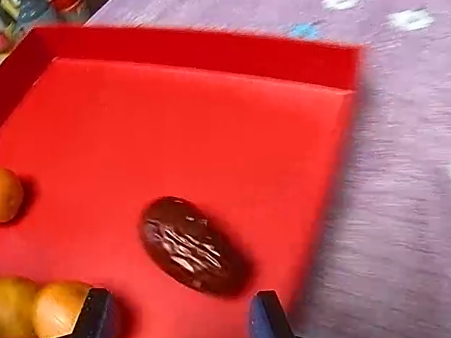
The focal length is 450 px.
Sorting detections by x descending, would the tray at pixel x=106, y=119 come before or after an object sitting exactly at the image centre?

After

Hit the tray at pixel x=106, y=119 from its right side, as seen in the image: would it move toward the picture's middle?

No

